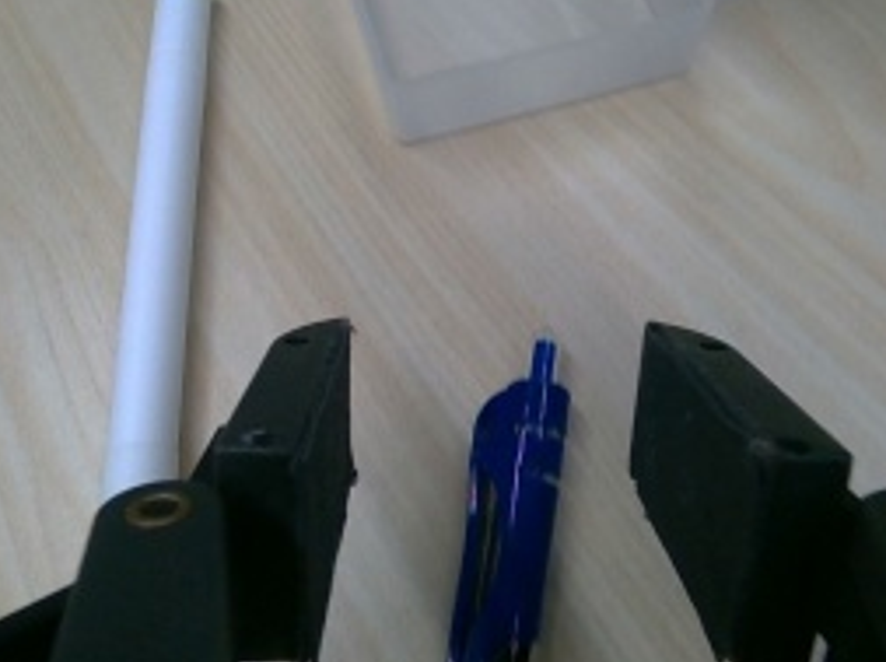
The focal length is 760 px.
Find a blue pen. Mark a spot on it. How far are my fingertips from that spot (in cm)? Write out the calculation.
Where the fingertips would meet: at (479, 366), depth: about 11.2 cm
Blue pen: at (527, 415), depth: about 13.3 cm
Ahead = object depth - fingertip depth = 13.3 - 11.2 = 2.1 cm
Right of the fingertips: about 1.0 cm
Down from the fingertips: about 1.0 cm
Total distance = sqrt(ahead^2 + right^2 + down^2) = sqrt(2.1^2 + 1.0^2 + 1.0^2) = 2.5 cm
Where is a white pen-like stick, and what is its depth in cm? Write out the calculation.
Location: (166, 197)
Edges: (132, 237), (191, 244)
Size in the image = sqrt((191 - 132)^2 + (244 - 237)^2) = 59 px
Real size: about 1.1 cm
Depth = focal length * real size / size in the image = 760 * 1.1 / 59 = 14.2 cm
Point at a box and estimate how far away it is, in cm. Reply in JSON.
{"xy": [537, 1], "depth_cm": 18.5}
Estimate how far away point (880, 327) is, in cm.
14.5
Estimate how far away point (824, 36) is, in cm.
17.5
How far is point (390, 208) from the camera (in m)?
0.163
